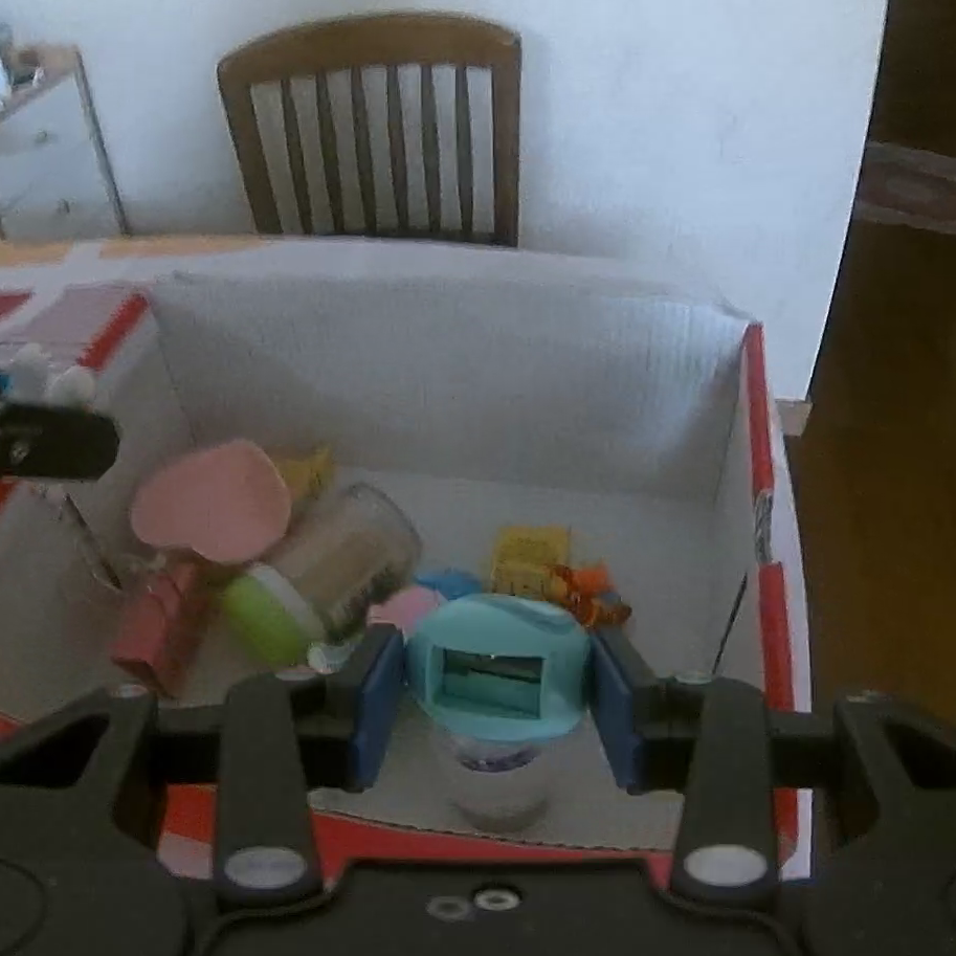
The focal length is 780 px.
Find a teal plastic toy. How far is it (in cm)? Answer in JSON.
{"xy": [494, 665], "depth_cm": 13.0}
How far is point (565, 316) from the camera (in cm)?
31.1
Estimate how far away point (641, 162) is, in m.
1.123
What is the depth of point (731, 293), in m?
1.262
